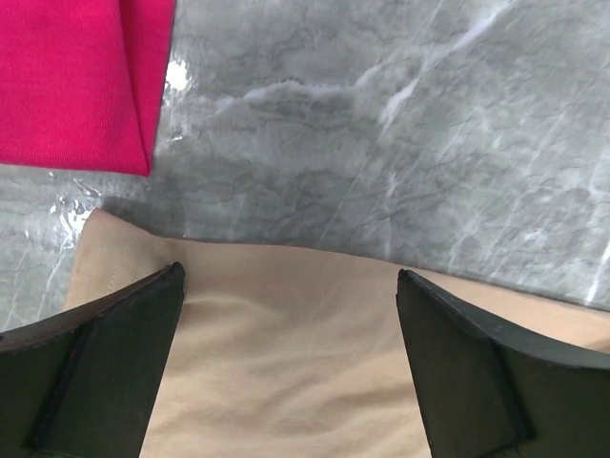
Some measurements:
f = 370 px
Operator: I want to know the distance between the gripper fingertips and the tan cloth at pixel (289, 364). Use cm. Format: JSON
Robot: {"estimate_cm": 5.8}
